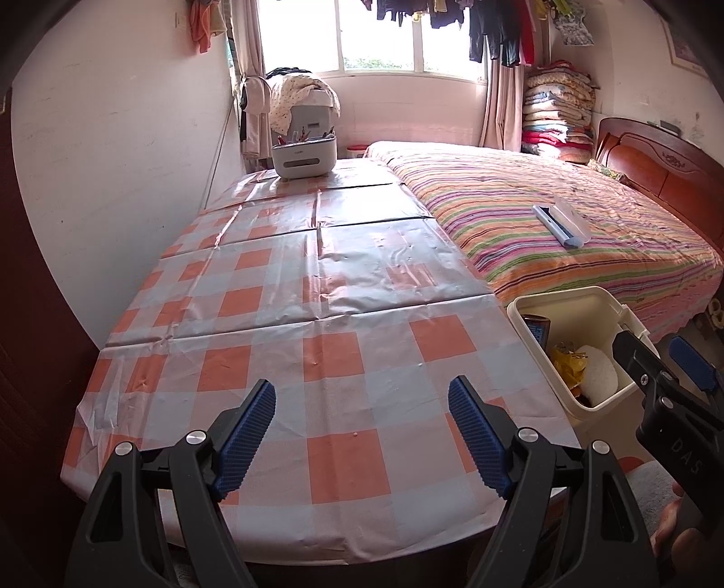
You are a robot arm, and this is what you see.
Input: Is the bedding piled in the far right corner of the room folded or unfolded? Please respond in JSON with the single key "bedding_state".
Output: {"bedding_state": "folded"}
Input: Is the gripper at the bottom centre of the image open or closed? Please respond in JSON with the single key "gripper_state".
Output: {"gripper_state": "open"}
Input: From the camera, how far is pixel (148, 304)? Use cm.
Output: Roughly 35.0 cm.
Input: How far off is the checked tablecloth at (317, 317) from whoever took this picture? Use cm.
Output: Roughly 31.0 cm.
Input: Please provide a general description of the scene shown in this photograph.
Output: The photograph shows a bedroom in which a long table with an orange and white checked covering stands beside a bed with a striped, multicoloured cover. A cream bin containing a few items is beside the table, and a grey and white container stands at the table's far end. Clothes hang in front of a bright window, and a stack of folded bedding is piled in the far corner.
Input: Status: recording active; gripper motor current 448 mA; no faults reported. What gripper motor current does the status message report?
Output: The reported gripper motor current is 448 mA.
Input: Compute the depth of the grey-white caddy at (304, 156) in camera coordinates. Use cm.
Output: Roughly 74.2 cm.
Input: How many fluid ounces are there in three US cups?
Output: There are 24 US fluid ounces in three US cups.
